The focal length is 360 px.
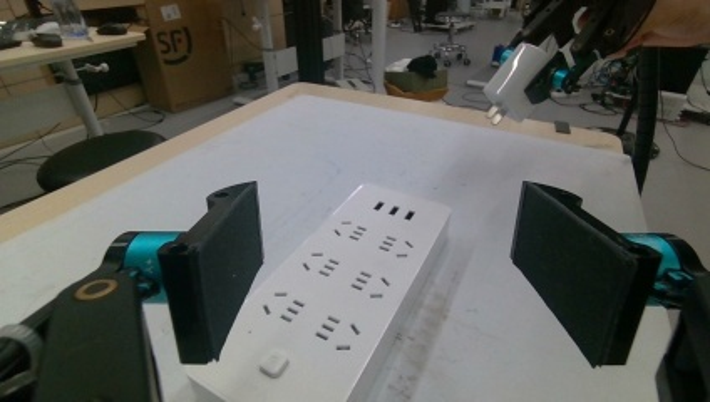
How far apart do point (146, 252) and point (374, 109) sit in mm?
537

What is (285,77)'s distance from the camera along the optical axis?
2395 mm

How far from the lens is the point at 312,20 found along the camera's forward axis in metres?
1.36

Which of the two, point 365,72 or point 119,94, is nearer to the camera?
point 119,94

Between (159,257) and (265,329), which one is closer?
(159,257)

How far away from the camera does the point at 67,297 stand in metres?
0.06

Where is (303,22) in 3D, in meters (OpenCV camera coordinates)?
(-0.194, -0.672, 1.366)

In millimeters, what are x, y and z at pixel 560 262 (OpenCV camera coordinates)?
(49, 15, 87)

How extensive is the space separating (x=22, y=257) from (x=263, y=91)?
265.0 cm

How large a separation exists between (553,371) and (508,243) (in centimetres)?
11.8

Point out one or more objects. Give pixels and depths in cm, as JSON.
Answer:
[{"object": "white power strip", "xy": [335, 290], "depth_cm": 23.5}, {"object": "charger", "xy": [518, 81], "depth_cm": 30.2}]

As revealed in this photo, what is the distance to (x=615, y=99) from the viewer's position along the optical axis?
2.45 m

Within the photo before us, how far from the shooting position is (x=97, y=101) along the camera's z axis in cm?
221.3

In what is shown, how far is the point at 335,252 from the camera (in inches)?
10.42

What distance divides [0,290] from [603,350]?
1.244ft

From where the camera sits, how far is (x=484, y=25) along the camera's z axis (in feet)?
15.38

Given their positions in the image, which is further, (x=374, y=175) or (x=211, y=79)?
(x=211, y=79)

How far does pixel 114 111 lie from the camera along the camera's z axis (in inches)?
90.67
